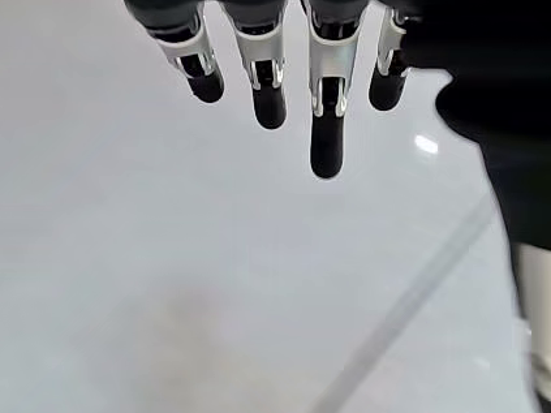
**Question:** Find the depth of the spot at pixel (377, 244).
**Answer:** 56.2 cm.

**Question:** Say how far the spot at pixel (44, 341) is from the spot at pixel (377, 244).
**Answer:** 43.2 cm.

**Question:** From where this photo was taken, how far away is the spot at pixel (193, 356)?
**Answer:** 49.6 cm.

